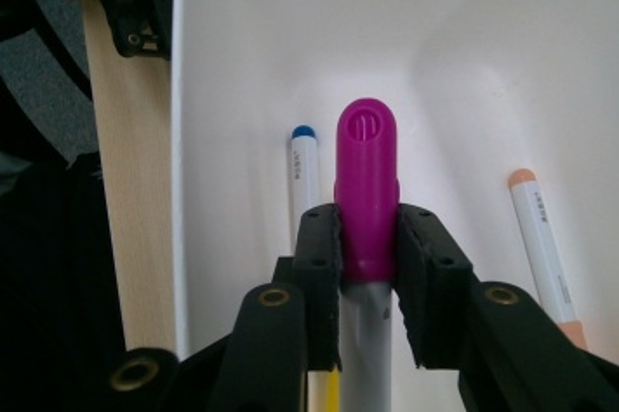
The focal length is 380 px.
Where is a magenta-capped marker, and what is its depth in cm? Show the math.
Location: (367, 186)
Edge pixels: (334, 190), (397, 190)
Apparent span = 397 - 334 = 63 px
True span ≈ 1.8 cm
Depth = focal length * true span / apparent span = 380 * 1.8 / 63 = 10.9 cm
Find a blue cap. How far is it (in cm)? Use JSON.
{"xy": [303, 131], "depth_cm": 22.1}
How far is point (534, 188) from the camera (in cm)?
21.8
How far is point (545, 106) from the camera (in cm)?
22.7
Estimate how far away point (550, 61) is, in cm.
21.7
